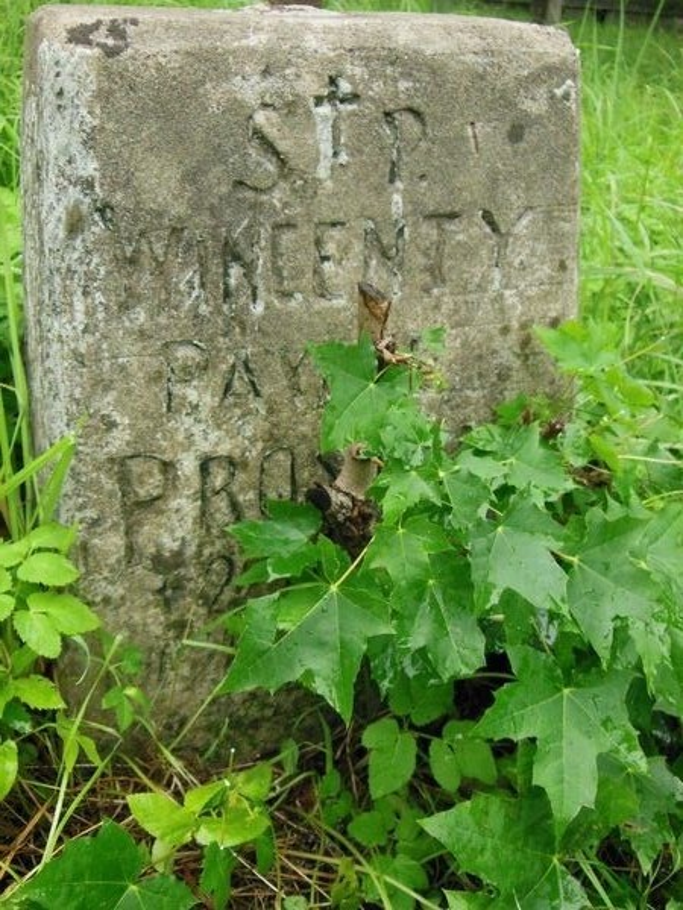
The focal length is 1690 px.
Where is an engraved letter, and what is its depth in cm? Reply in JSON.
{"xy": [331, 123], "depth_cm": 138.0}
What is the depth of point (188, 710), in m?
1.455
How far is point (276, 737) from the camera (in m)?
1.501
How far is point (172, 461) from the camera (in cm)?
138.5
